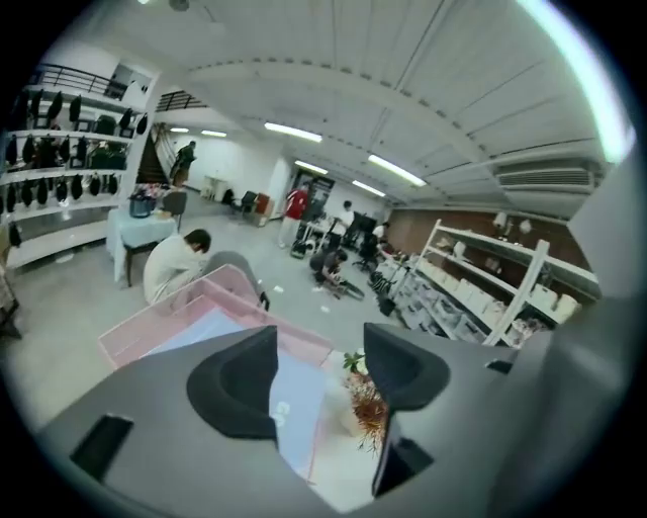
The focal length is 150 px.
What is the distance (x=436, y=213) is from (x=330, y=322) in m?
3.92

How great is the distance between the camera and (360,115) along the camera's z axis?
189.3 cm

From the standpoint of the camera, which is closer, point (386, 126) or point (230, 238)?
point (386, 126)

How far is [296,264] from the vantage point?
3.23 metres

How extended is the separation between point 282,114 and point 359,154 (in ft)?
6.62

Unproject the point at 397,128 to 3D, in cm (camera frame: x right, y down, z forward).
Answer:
(117.0, -192.8, 182.7)

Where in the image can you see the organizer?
(153, 330)

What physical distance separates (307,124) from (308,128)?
20.0 centimetres

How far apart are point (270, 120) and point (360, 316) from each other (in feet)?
15.49

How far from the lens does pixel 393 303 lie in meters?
2.58

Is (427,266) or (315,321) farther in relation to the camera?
(427,266)

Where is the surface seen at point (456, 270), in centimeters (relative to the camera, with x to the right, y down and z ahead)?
(254.7, 31.5, 234.7)

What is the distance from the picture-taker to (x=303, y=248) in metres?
3.45

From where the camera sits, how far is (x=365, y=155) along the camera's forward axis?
3.30 metres

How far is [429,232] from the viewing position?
362.2 centimetres

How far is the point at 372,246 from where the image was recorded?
15.611ft

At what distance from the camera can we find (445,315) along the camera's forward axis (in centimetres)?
163.9

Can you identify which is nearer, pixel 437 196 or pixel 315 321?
pixel 315 321
